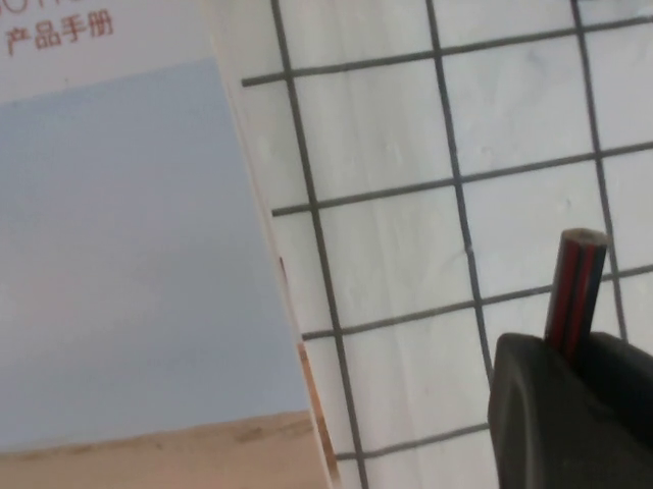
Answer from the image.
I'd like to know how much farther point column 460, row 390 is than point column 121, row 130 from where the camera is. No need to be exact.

My estimate is 63 millimeters.

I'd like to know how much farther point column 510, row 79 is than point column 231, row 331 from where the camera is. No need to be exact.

My estimate is 54 millimeters.

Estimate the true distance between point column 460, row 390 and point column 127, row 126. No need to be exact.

About 133 millimeters apart.

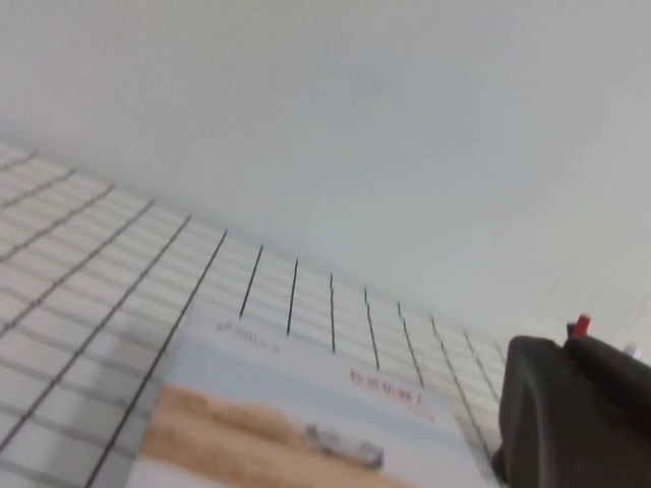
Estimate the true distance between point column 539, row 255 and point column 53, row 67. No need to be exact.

About 632 millimeters apart.

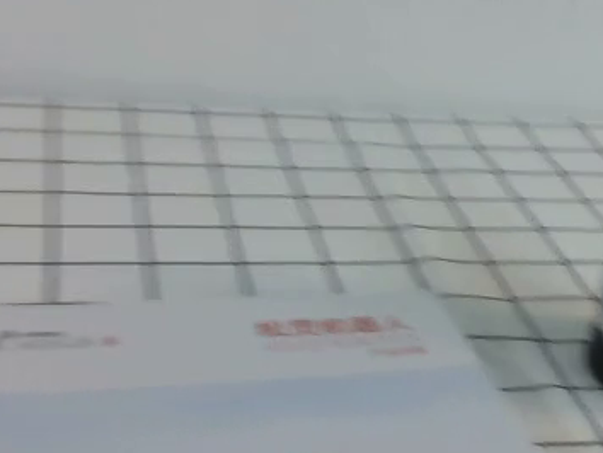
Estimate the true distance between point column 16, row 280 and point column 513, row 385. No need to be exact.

About 254 millimeters apart.

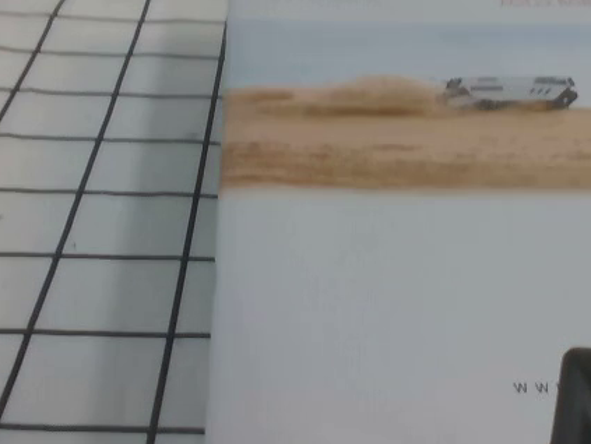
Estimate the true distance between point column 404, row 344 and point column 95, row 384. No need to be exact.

About 111 millimeters apart.

